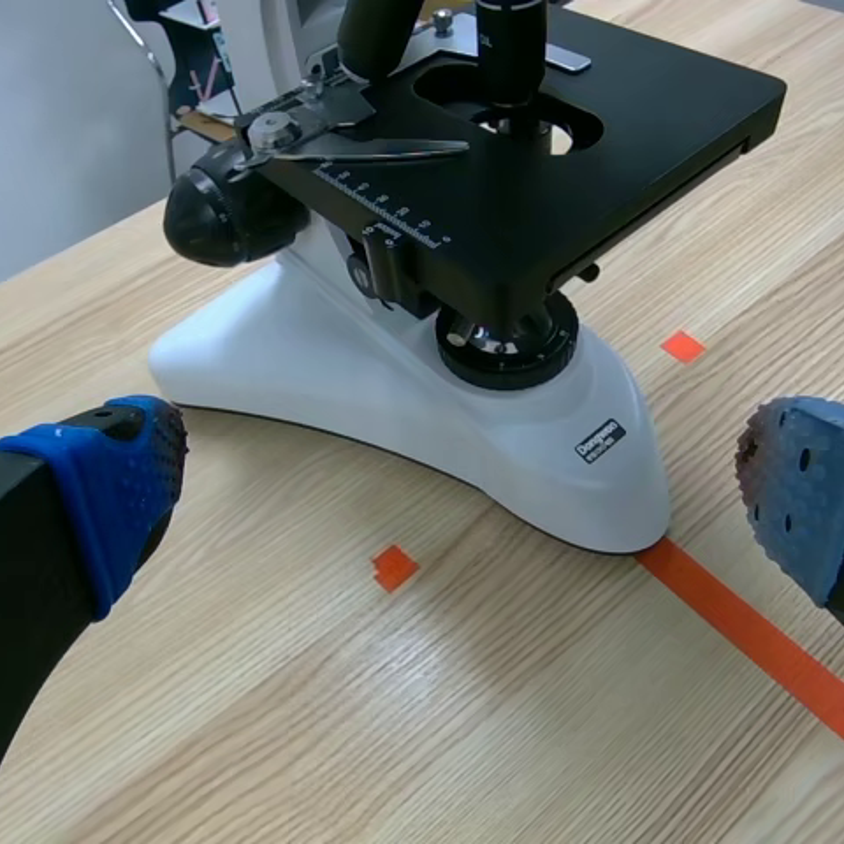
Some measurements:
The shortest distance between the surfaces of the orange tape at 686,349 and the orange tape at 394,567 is 8 inches.
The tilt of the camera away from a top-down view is 39°.
